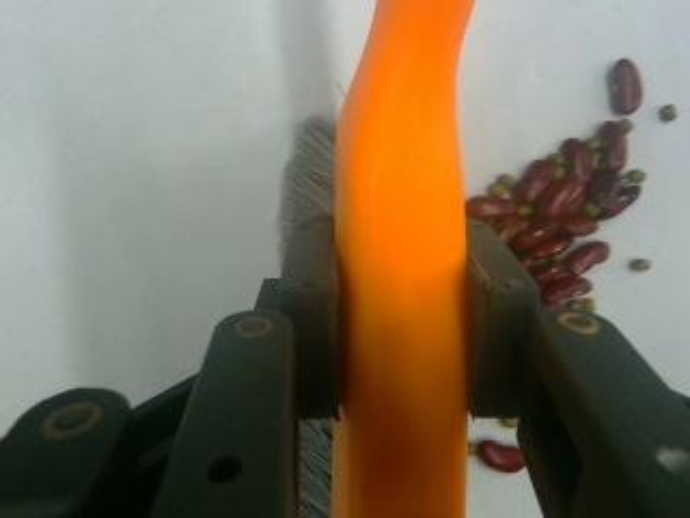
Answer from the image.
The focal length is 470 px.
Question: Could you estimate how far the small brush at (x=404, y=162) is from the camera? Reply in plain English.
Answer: About 8.2 centimeters from the camera.

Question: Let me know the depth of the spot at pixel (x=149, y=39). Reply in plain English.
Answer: Approximately 14.3 centimeters.

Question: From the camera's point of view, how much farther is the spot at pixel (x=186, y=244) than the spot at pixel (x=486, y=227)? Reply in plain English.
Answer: About 4.5 centimeters.

